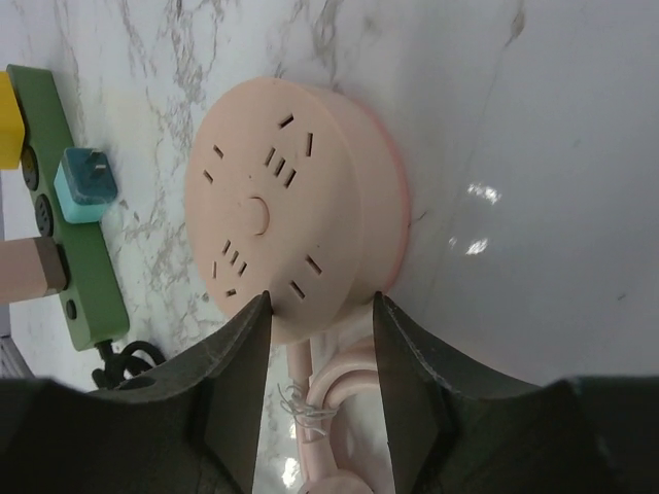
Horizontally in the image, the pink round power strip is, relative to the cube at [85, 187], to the right.
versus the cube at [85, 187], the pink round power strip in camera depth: closer
